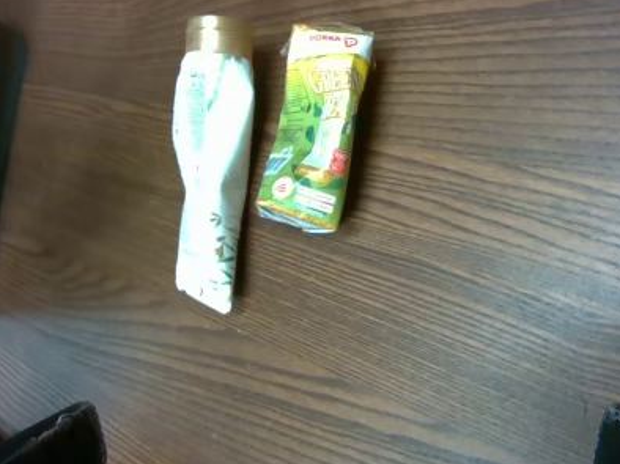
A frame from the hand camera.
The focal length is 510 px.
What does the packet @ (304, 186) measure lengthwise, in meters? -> 0.13 meters
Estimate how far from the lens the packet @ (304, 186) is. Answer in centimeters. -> 33 centimeters
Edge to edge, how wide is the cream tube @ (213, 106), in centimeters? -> 5 centimeters
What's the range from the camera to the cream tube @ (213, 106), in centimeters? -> 36 centimeters
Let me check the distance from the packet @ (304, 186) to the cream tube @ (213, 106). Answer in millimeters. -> 95 millimeters
